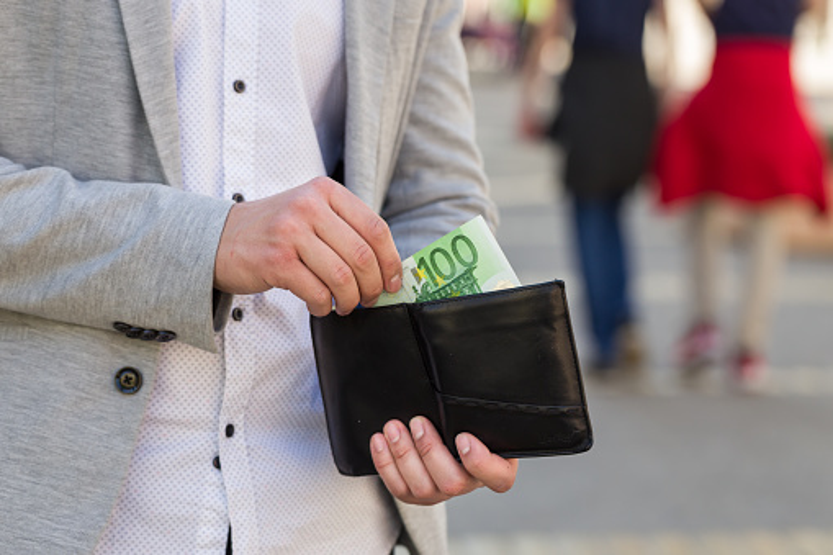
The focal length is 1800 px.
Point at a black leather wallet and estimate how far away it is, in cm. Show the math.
Pixel: (455, 374)
Edge pixels: (321, 374), (580, 374)
Size in pixels = 580 - 321 = 259 px
True size ≈ 19.4 cm
Distance from the camera = focal length · true size / size in pixels = 1800 · 19.4 / 259 = 134.8 cm
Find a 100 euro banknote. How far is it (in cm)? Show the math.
Pixel: (455, 267)
Edge pixels: (375, 305), (501, 251)
Size in pixels = √((501 - 375)² + (305 - 251)²) = 137 px
True size ≈ 10.5 cm
Distance from the camera = focal length · true size / size in pixels = 1800 · 10.5 / 137 = 138.0 cm
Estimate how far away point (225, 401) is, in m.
1.39
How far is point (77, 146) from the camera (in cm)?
136.6
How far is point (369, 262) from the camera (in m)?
1.30
